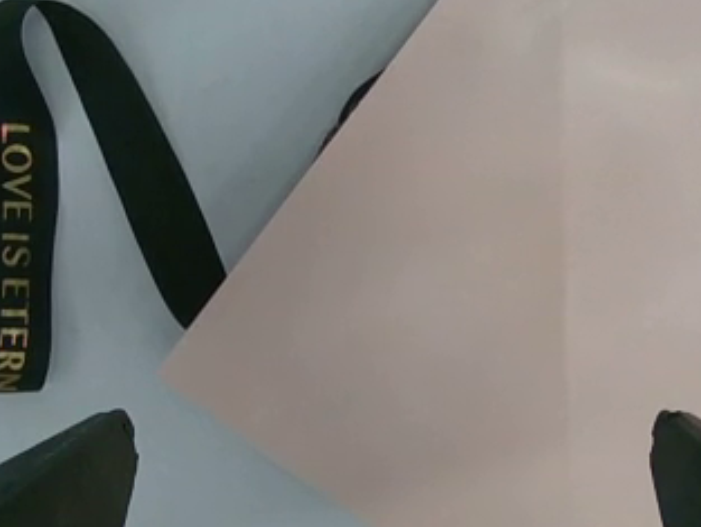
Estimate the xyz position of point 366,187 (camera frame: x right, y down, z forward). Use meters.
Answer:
(0.006, -0.024, 0.291)

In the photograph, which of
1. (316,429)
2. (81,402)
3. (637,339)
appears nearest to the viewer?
(637,339)

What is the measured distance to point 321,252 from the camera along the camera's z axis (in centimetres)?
29.6

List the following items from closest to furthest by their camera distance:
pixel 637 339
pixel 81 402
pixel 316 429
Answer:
pixel 637 339 < pixel 316 429 < pixel 81 402

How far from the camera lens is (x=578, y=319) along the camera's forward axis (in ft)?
0.945

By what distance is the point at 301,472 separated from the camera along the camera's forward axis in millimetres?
312

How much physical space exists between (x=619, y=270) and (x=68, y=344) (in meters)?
0.197

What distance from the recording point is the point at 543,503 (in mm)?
299

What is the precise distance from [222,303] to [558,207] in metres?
0.117

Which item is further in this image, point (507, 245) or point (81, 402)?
point (81, 402)

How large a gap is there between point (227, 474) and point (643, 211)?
0.174 metres

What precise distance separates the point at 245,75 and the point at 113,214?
0.222 feet

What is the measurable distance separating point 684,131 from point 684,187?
0.018 m

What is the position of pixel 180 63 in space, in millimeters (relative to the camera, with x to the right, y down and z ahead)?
(-56, -65, 301)

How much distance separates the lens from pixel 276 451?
0.311 metres

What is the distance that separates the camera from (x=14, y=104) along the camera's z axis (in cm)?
31.0

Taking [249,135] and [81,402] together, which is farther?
[81,402]

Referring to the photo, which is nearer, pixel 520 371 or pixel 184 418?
pixel 520 371

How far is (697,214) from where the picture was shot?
0.910 ft

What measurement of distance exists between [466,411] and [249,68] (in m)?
0.136

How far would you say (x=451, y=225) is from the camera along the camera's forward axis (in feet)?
0.950

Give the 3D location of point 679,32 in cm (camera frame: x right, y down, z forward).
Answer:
(10.2, -7.1, 27.0)

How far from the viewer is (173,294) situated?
31.2 cm
